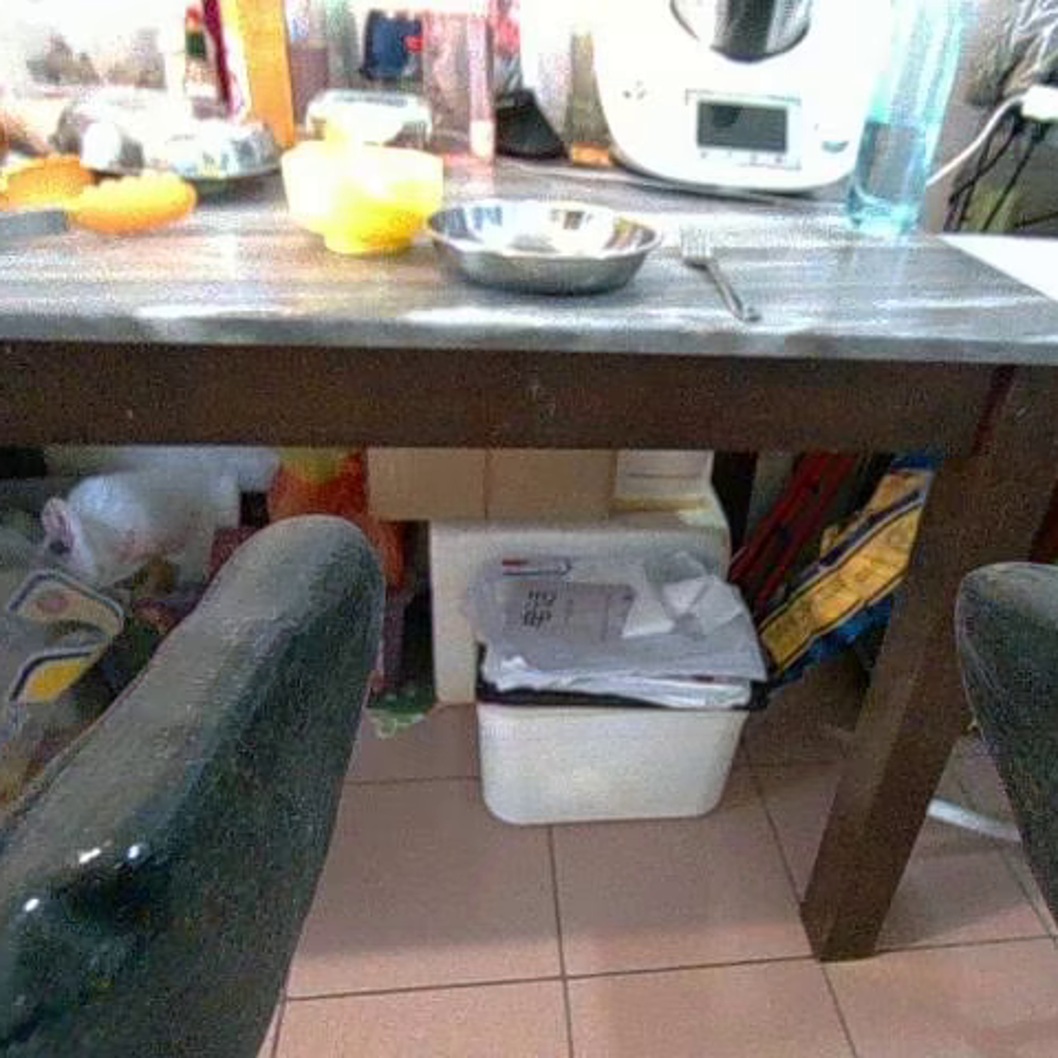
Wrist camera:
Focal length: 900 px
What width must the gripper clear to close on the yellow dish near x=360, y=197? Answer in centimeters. around 7.0 cm
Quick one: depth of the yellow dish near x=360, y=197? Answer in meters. around 0.563 m
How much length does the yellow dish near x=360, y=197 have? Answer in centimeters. around 9.9 cm
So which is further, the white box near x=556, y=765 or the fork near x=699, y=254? the white box
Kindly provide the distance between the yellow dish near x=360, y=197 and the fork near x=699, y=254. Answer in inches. around 9.5 in
